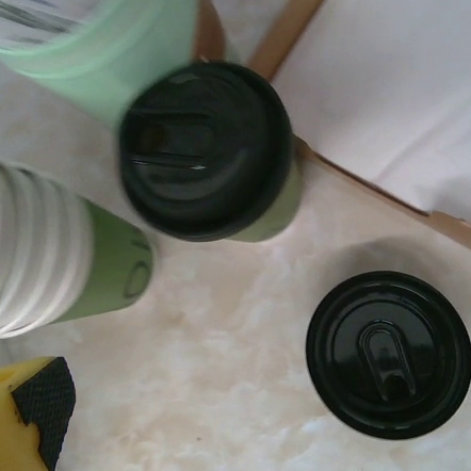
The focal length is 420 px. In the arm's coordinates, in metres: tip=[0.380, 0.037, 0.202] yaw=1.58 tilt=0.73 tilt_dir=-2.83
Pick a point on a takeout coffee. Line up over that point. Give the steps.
Takeout coffee: at (207, 151)
Where the gripper would land: (344, 343)
Error right in the image ~ -0.048 m
Error up in the image ~ 0.086 m
Image right, in the arm's axes = (cos(yaw), sin(yaw)) = (cos(1.58), sin(1.58)) = (-0.009, 1.000)
Image up, in the arm's axes = (-sin(yaw), cos(yaw)) = (-1.000, -0.009)
Move = error right * image right + error up * image up = -0.048 * (-0.009, 1.000) + 0.086 * (-1.000, -0.009) = (-0.086, -0.049) m
Target = tip + move = (0.380, 0.037) + (-0.086, -0.049) = (0.294, -0.012) m
Length of the move = sqrt((-0.086)**2 + (-0.049)**2) = 0.099 m
Lined up before moving (within 0.02 m)? 0.099 >= 0.02, so no
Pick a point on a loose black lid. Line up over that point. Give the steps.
Loose black lid: at (389, 354)
Where the gripper would land: (344, 343)
Error right in the image ~ 0.026 m
Error up in the image ~ -0.007 m
Image right, in the arm's axes = (cos(yaw), sin(yaw)) = (cos(1.58), sin(1.58)) = (-0.009, 1.000)
Image up, in the arm's axes = (-sin(yaw), cos(yaw)) = (-1.000, -0.009)
Move = error right * image right + error up * image up = 0.026 * (-0.009, 1.000) + (-0.007) * (-1.000, -0.009) = (0.007, 0.026) m
Target = tip + move = (0.380, 0.037) + (0.007, 0.026) = (0.387, 0.063) m
Length of the move = sqrt(0.007**2 + 0.026**2) = 0.027 m
Lined up before moving (within 0.02 m)? 0.027 >= 0.02, so no
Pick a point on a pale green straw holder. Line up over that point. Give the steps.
Pale green straw holder: at (93, 23)
Where the gripper would land: (344, 343)
Error right in the image ~ -0.085 m
Error up in the image ~ 0.132 m
Image right, in the arm's axes = (cos(yaw), sin(yaw)) = (cos(1.58), sin(1.58)) = (-0.009, 1.000)
Image up, in the arm's axes = (-sin(yaw), cos(yaw)) = (-1.000, -0.009)
Move = error right * image right + error up * image up = -0.085 * (-0.009, 1.000) + 0.132 * (-1.000, -0.009) = (-0.131, -0.086) m
Target = tip + move = (0.380, 0.037) + (-0.131, -0.086) = (0.249, -0.049) m
Length of the move = sqrt((-0.131)**2 + (-0.086)**2) = 0.157 m
Lined up before moving (within 0.02 m)? 0.157 >= 0.02, so no
